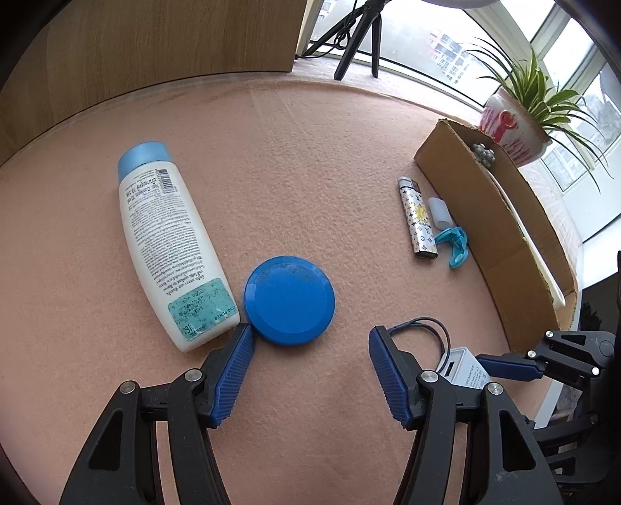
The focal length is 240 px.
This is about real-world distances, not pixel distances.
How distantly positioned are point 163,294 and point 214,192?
8.6 cm

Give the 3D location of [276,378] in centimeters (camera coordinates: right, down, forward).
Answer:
(-1.9, 6.1, 11.7)

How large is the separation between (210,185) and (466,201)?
22.9 cm

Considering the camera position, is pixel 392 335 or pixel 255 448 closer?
pixel 255 448

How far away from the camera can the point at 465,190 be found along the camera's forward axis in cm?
19.1

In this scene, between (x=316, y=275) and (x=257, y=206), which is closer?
(x=316, y=275)

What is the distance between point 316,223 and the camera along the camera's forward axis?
0.165 meters

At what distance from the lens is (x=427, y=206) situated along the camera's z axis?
21.2 cm

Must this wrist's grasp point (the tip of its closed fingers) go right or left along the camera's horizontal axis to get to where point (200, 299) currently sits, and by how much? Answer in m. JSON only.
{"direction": "left", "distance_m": 0.052}

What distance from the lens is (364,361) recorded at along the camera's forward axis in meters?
0.134

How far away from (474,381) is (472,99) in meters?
1.038

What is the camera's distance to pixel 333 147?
0.684 ft

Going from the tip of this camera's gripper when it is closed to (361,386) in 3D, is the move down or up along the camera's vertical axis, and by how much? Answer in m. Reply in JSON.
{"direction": "down", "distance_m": 0.037}

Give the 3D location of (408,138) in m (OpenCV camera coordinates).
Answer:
(0.127, -0.166, 0.265)

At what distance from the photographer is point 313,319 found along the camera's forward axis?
4.82 inches

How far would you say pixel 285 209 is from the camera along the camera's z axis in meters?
0.163

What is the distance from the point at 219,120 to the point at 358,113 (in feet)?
0.567

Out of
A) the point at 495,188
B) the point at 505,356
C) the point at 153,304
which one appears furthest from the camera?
the point at 495,188

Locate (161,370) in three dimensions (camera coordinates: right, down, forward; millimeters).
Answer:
(-81, 57, 101)

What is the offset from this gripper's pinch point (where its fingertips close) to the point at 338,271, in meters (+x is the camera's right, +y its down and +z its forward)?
(0.017, -0.031, 0.024)

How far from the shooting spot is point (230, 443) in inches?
3.74

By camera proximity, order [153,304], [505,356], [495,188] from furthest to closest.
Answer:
[495,188] → [505,356] → [153,304]

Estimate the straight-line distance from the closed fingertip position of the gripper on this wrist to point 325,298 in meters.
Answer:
0.019

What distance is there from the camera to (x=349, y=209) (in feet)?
0.591

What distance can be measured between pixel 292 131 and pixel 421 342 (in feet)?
0.702

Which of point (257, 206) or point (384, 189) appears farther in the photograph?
point (384, 189)

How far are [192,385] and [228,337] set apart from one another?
5.3 cm
